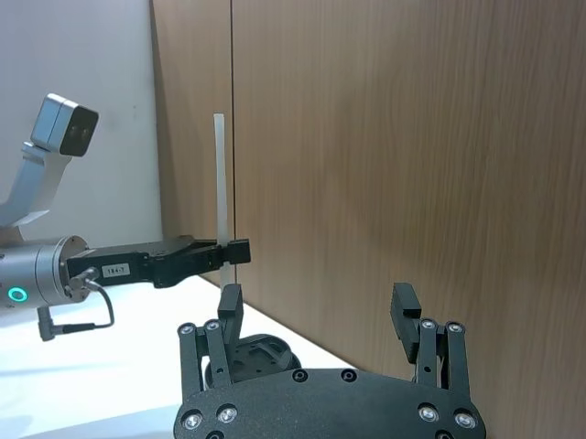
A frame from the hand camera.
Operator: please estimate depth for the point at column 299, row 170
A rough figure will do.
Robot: 53 centimeters
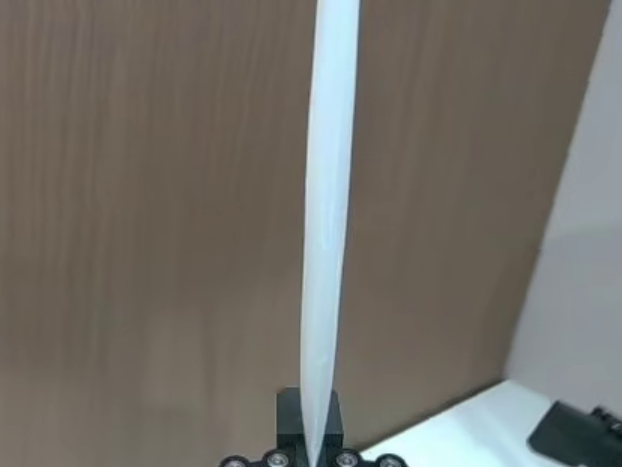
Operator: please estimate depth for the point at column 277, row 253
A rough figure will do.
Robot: 40 centimeters
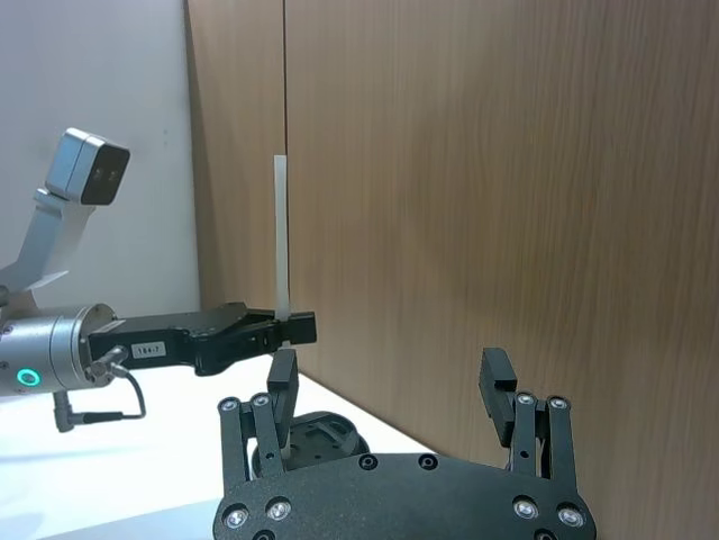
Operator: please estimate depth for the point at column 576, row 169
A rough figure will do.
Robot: 34 centimeters
